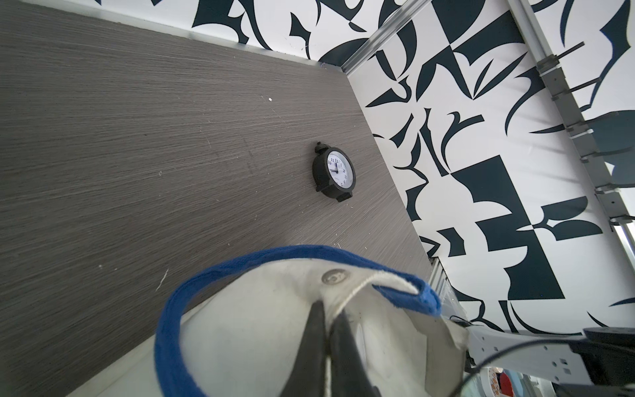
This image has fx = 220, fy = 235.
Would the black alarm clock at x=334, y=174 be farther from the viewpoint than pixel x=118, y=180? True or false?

true

